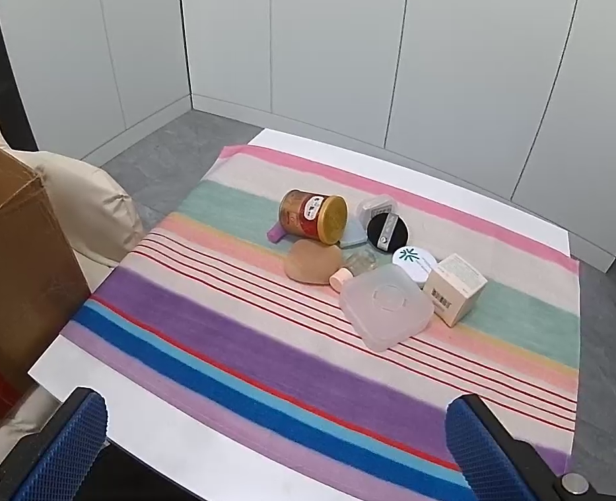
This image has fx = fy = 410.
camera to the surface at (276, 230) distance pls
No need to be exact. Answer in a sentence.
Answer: The depth at the surface at (276, 230) is 19 inches.
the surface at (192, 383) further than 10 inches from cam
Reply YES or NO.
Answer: YES.
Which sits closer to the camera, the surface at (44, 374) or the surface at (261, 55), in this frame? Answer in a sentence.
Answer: Looking at the surface at (44, 374) and the surface at (261, 55), what sits nearer the lens is the surface at (44, 374).
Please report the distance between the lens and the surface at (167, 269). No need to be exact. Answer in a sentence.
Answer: The picture puts the surface at (167, 269) at a depth of 18 inches.
